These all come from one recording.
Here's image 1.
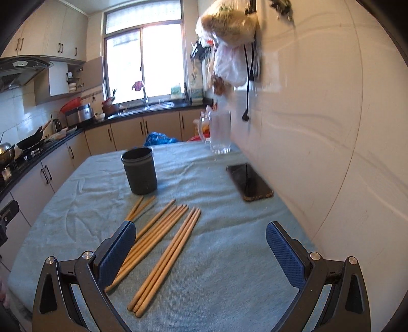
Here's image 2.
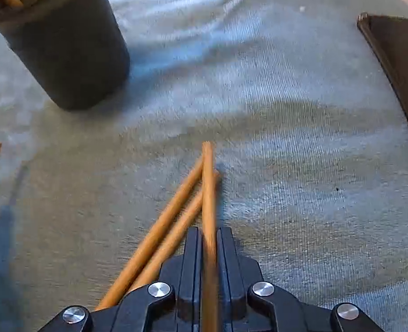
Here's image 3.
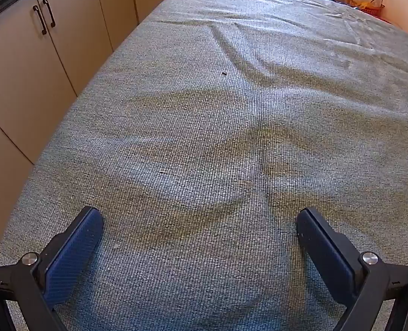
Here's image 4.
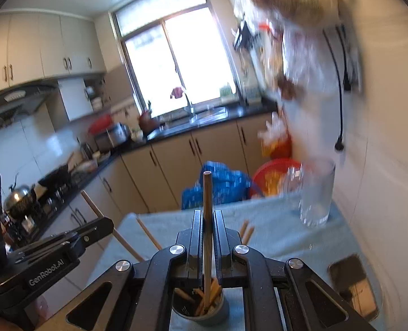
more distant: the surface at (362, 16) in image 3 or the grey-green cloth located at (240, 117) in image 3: surface at (362, 16) in image 3
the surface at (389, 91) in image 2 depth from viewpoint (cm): 16.0
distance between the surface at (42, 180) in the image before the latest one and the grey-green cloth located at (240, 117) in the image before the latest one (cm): 13.4
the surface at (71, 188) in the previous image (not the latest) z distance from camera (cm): 11.6
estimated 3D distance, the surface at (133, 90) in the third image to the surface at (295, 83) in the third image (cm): 12.8
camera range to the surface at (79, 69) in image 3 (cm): 87.1
